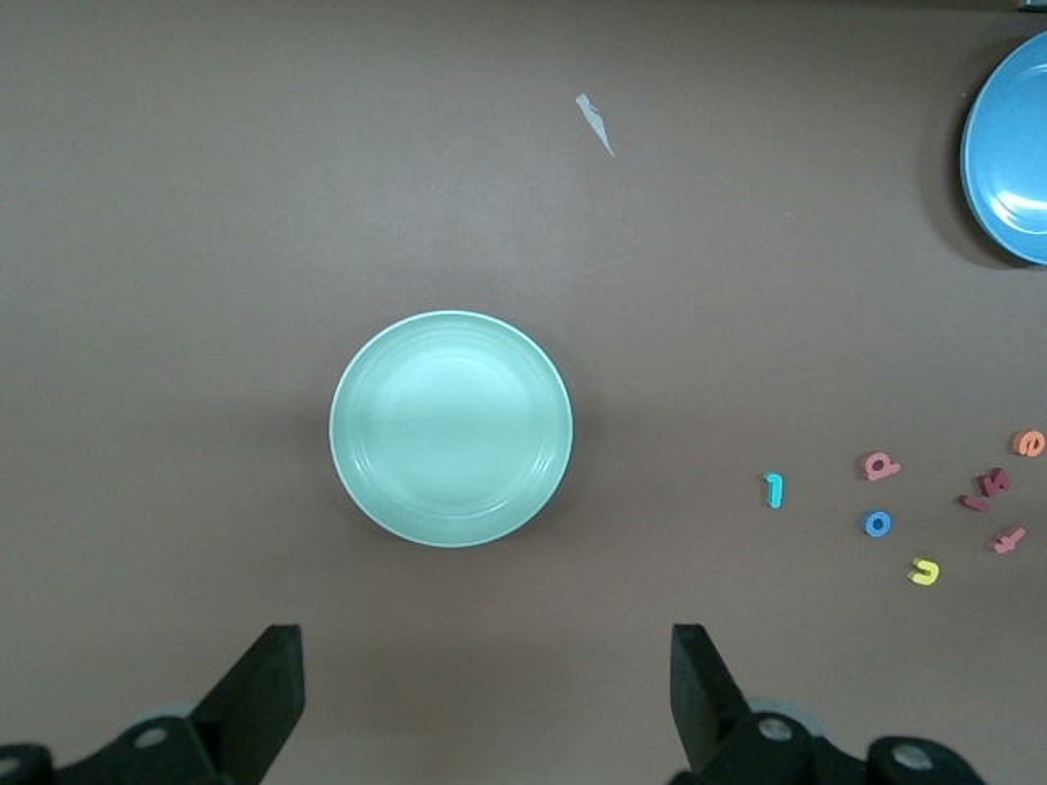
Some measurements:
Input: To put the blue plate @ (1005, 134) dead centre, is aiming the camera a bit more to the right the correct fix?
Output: yes
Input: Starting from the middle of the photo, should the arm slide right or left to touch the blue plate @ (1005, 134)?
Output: right
